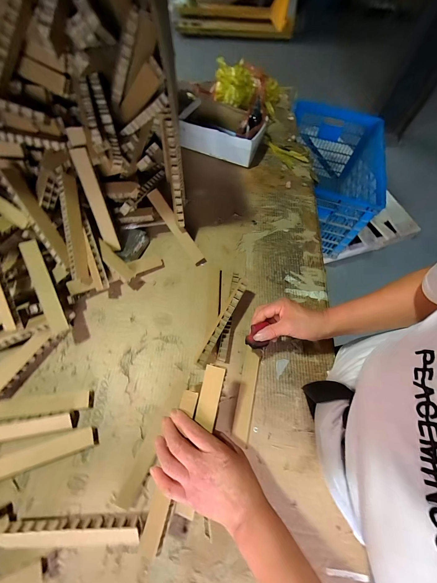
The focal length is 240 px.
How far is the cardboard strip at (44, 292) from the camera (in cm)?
46.2
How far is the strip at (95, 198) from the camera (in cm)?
48.7
